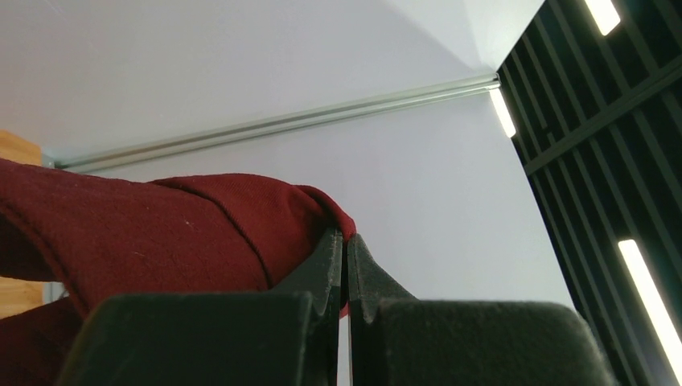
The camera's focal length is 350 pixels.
Along the camera's viewing axis, the point at (267, 211) is 0.161 meters out.
The picture puts the point at (651, 329) at a depth of 1.850 meters.
In this image, the depth of the point at (560, 43) is roughly 2.083 meters.
The point at (30, 67) appears at a camera distance of 0.462 meters.
Going straight from the point at (267, 211) to the point at (276, 227) covers 0.009 meters.
Along the camera's viewing axis, the point at (272, 218) is 0.160 meters out.
Between the point at (276, 227) and the point at (129, 245), the one more in the foreground is the point at (129, 245).
The straight-line distance between the point at (651, 329) and the point at (30, 67) is 2.644 meters.
